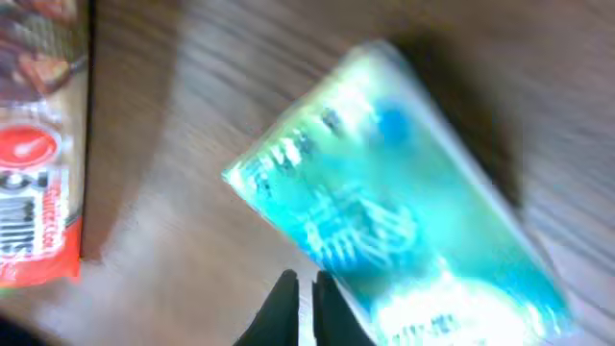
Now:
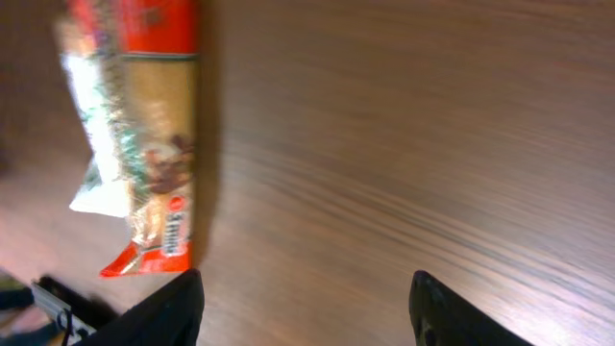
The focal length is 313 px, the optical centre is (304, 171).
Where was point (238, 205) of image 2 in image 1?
[216, 172]
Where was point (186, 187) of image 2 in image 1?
[67, 104]
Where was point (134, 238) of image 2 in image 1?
out of view
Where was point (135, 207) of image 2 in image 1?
out of view
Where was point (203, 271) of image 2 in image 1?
[112, 267]
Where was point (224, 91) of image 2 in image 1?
out of view
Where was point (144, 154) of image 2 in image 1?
out of view
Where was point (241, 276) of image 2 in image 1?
[194, 296]
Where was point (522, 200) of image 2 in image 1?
out of view
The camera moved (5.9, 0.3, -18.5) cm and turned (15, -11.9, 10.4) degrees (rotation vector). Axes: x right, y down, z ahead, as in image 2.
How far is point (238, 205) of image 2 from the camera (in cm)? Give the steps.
In image 1: (216, 172)
Lens distortion: small
Without the rotation = (216, 172) rotated by (-15, 11.9, -10.4) degrees = (290, 265)
Shift in y = 265 - 205 = 60 px
Pixels from centre = 265 - 171 = 94 px
Depth = (focal length * move down - pixels from centre * move ahead) / shift = (313 * 0.3 - 94 * (-18.5)) / 60 = (93.9 - (-1739)) / 60 = 1832.9 / 60 = 30.5 cm
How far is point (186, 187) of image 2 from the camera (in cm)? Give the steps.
In image 1: (67, 104)
Lens distortion: small
Without the rotation = (67, 104) rotated by (-15, 11.9, -10.4) degrees = (157, 223)
Shift in y = 223 - 187 = 36 px
Pixels from centre = 223 - 171 = 52 px
Depth = (focal length * move down - pixels from centre * move ahead) / shift = (313 * 0.3 - 52 * (-18.5)) / 36 = (93.9 - (-962)) / 36 = 1055.9 / 36 = 29.3 cm
